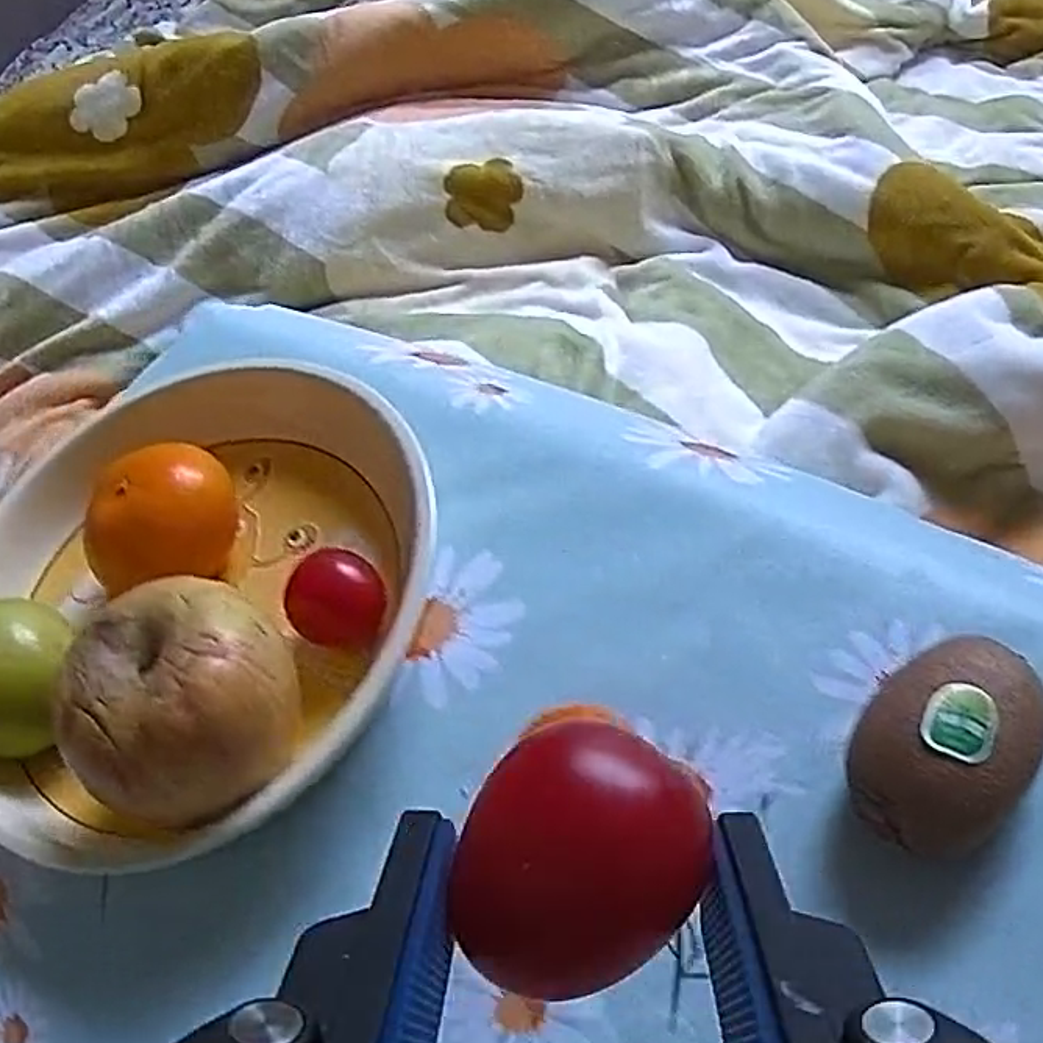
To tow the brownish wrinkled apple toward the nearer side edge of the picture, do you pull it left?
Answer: yes
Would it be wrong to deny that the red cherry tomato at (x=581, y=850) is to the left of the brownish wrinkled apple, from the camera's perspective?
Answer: no
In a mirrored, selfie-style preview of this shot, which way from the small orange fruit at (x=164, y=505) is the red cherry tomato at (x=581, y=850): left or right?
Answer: left
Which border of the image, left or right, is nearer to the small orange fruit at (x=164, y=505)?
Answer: left
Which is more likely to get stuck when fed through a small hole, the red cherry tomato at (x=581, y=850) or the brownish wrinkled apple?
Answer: the brownish wrinkled apple
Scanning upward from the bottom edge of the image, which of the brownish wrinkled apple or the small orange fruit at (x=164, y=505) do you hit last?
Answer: the small orange fruit
